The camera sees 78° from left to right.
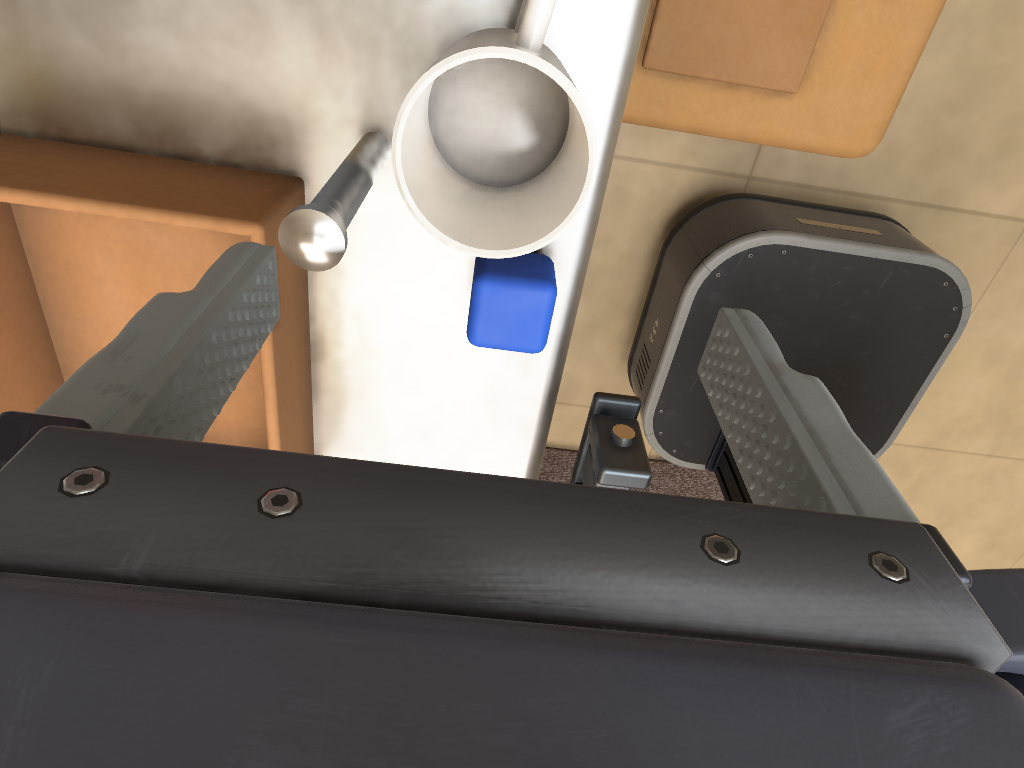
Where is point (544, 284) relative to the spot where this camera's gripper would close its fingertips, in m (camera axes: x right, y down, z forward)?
(0.022, -0.038, 0.201)

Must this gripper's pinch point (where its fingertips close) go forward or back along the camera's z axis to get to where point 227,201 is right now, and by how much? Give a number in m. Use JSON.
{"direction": "forward", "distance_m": 0.164}

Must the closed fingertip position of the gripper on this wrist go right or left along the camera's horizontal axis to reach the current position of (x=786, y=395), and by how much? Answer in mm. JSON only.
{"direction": "right", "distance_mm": 59}

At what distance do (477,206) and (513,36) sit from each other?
0.274 ft

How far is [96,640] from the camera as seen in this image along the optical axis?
0.05 m

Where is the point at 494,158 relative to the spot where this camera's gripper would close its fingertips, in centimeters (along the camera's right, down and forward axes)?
(-0.7, -11.0, 20.0)

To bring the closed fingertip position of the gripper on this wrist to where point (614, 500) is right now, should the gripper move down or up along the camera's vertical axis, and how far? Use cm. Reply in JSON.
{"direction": "down", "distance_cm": 3.3}

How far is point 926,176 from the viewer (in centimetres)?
114.7

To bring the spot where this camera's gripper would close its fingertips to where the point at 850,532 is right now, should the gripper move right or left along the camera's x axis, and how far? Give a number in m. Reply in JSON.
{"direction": "right", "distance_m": 0.046}

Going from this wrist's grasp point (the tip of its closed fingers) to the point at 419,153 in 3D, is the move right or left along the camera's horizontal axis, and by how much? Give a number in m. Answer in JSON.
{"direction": "left", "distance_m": 0.043}

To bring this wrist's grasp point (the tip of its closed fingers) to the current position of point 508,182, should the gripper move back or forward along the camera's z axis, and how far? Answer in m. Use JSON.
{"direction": "forward", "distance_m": 0.208}

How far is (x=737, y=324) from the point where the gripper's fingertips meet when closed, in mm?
59

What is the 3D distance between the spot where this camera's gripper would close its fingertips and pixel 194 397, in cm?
7.5

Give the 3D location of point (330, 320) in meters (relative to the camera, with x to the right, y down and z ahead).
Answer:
(-0.123, -0.043, 0.430)

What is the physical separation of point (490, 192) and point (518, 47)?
11.0cm

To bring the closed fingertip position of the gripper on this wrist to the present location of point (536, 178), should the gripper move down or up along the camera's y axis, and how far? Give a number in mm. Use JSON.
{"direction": "up", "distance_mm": 100}

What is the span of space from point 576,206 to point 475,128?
0.10m

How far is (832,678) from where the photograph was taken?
6.1cm

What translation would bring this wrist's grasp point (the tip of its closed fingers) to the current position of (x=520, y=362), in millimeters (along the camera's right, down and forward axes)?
(9, 3, 286)

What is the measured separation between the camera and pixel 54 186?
1.017ft
